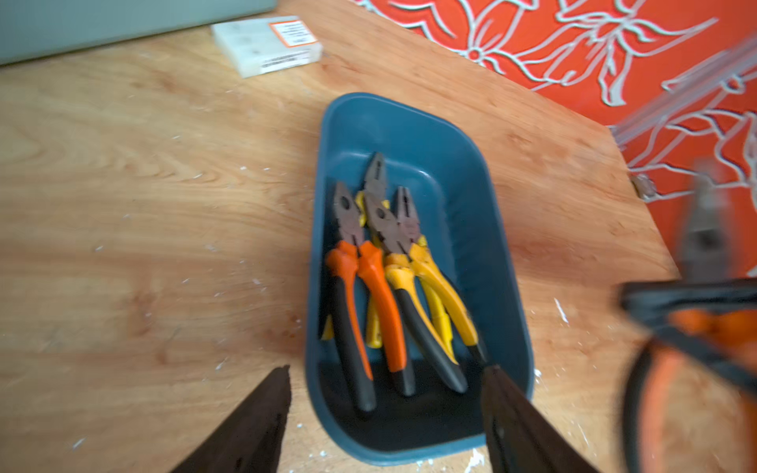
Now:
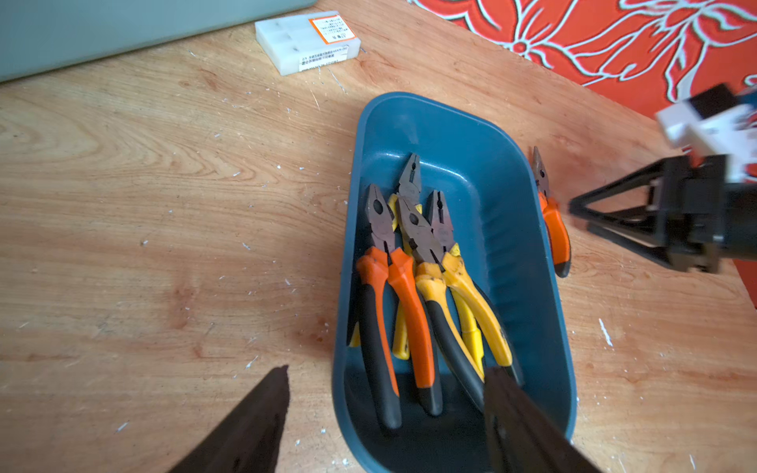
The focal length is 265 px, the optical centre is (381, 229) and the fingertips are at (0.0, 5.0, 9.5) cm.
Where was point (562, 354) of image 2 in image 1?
[520, 331]
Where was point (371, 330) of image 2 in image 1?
[343, 321]
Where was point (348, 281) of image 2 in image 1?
[318, 276]
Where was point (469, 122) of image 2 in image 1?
[430, 122]
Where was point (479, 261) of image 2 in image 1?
[444, 251]
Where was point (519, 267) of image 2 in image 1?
[480, 255]
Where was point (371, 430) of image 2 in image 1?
[347, 416]
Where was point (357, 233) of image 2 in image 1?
[325, 229]
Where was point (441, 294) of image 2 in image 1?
[409, 282]
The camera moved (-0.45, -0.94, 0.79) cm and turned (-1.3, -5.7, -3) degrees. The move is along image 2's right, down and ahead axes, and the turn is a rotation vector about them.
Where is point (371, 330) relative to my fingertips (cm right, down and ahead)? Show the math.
In image 1: (343, 321)
Lens distortion: small
With the camera's turn undone = (343, 321) rotated by (1.3, 5.7, 3) degrees = (365, 312)
Disparity in y = 312 - 330 = -18 px
Pixels from centre = 312 - 229 = 83 px
Depth = (focal length × move down - pixels from centre × move ahead) / disparity = (265 × (-0.94) - 83 × 0.79) / (-18) = (-249.1 - 65.57) / (-18) = -314.67 / (-18) = 17.5 cm
Right of the camera ≈ -0.7 cm
Down from the camera ≈ 6.2 cm
Offset = (right, down, depth) - fingertips = (-0.7, 6.2, 17.5) - (0.0, 5.0, 9.5) = (-0.7, 1.2, 8.0) cm
Is that point where the fingertips would close? no
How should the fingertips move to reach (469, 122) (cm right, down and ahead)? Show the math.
In image 1: (430, 122)
Lens distortion: small
With the camera's turn undone = (430, 122) rotated by (1.3, 5.7, 3) degrees = (464, 116)
Disparity in y = 116 - 122 = -6 px, too small to triangulate
Estimated depth ≈ 24.2 cm
Right of the camera ≈ 8.0 cm
Down from the camera ≈ -9.1 cm
Offset = (right, down, depth) - fingertips = (8.0, -9.1, 24.2) - (0.0, 5.0, 9.5) = (8.0, -14.1, 14.7) cm
Is that point where the fingertips would close? no
